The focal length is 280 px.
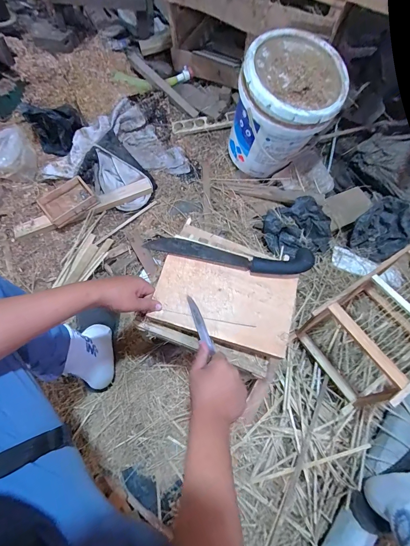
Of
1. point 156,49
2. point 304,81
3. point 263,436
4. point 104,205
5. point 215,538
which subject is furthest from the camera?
point 156,49

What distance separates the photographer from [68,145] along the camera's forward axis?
3.158ft

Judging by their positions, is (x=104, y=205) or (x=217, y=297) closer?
(x=217, y=297)

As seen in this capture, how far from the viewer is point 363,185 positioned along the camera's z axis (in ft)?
3.316

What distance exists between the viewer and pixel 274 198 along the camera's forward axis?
0.986 m

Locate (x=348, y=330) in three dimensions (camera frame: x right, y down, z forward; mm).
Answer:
(308, 123, 600)

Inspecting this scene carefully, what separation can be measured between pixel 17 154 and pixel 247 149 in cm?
76.9

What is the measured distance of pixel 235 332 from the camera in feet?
1.810

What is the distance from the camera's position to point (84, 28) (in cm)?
122.0

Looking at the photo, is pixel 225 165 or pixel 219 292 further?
pixel 225 165

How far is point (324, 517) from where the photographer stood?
2.089 ft

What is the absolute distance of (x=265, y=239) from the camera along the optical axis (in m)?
0.923

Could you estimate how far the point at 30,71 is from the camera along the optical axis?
3.165 ft

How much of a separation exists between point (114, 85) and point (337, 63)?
0.817 m

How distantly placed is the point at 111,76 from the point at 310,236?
3.272 ft

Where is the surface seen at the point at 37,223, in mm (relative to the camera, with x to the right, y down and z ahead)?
(-539, -161, 898)

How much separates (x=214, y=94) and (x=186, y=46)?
0.919ft

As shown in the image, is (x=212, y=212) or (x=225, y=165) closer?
(x=212, y=212)

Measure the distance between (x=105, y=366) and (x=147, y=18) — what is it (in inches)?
55.38

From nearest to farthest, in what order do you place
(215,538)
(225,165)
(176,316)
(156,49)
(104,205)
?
(215,538) → (176,316) → (104,205) → (225,165) → (156,49)

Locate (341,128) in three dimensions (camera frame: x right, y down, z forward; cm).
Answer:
(56.1, -59.4, 114.7)

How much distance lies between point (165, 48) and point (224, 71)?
290 mm

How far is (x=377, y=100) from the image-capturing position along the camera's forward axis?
116.1 centimetres
